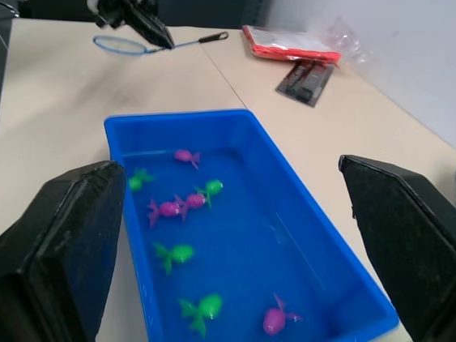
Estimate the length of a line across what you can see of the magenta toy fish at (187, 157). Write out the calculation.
Real size ≈ 3.4 cm
Edges: (174, 154), (199, 161)
Size in pixels = √((199 − 174)² + (161 − 154)²) = 26 px
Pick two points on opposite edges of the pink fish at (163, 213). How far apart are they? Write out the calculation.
Real size ≈ 3.8 cm
Edges: (150, 213), (185, 213)
Size in pixels = 185 − 150 = 35 px
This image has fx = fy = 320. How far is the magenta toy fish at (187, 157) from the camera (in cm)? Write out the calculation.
Depth = focal length × real size ÷ size in pixels = 320 × 3.4 ÷ 26 = 41.8 cm
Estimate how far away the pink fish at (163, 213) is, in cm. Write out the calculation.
Depth = focal length × real size ÷ size in pixels = 320 × 3.8 ÷ 35 = 34.7 cm
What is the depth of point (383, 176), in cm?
7.7
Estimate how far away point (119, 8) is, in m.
0.372
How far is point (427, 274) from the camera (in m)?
0.063
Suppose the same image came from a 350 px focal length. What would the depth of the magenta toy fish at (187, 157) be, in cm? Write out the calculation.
Depth = focal length × real size ÷ size in pixels = 350 × 3.4 ÷ 26 = 45.8 cm
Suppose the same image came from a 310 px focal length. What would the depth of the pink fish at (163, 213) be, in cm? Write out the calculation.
Depth = focal length × real size ÷ size in pixels = 310 × 3.8 ÷ 35 = 33.7 cm
